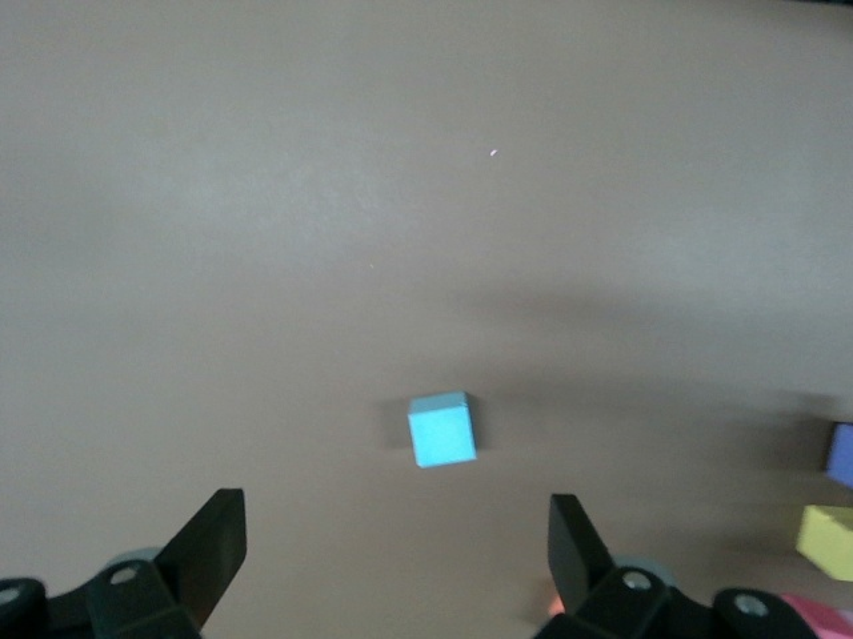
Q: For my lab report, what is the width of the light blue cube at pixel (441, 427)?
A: 6.4 cm.
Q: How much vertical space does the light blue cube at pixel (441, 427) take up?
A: 5.8 cm.
